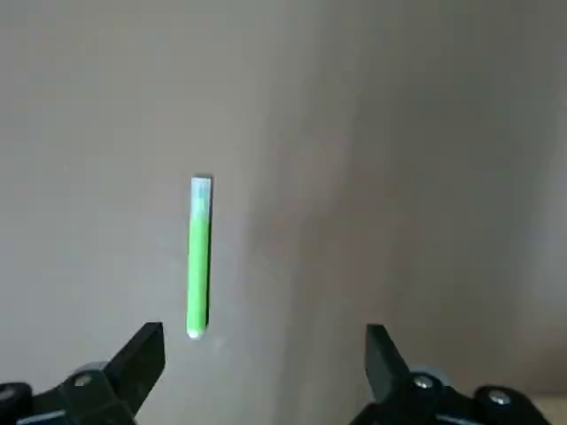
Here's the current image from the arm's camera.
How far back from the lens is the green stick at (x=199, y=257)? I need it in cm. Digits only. 28.2
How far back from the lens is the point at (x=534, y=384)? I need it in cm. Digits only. 28.5
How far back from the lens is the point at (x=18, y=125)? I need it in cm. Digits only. 27.5
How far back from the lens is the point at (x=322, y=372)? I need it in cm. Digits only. 28.9
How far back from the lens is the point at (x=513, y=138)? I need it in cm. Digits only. 26.7
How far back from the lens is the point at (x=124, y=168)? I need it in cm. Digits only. 27.7
